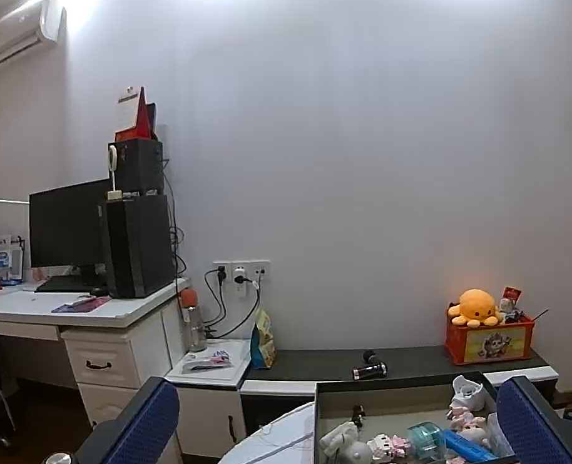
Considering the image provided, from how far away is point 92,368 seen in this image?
116.3 cm

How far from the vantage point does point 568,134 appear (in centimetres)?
132.7

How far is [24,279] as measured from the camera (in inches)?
70.47

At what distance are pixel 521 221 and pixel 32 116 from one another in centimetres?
250.2

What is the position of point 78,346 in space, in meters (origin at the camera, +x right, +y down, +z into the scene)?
(-0.731, 0.373, 1.159)

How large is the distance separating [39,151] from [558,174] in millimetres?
2539

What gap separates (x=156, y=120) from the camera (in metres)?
1.61

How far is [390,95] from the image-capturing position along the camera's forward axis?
4.744 feet

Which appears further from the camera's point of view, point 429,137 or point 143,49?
point 143,49

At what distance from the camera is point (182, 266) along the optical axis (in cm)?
165.0

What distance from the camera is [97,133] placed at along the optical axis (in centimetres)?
167.1

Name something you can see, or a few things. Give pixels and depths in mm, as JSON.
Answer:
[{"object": "teal cylinder", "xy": [425, 441], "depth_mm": 411}, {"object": "white desk", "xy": [81, 321], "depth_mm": 1149}, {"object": "plush octopus", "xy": [475, 307], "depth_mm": 1279}, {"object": "blue bar", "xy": [469, 448], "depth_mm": 382}, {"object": "low dark cabinet", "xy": [407, 363], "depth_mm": 1361}]

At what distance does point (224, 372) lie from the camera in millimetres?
1340

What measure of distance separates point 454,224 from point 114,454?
5.107 ft

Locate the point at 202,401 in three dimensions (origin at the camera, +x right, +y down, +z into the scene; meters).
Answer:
(-0.316, 0.602, 1.279)

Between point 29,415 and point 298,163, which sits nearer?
point 298,163

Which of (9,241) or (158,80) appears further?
(9,241)

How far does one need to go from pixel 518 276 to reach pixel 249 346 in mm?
1187
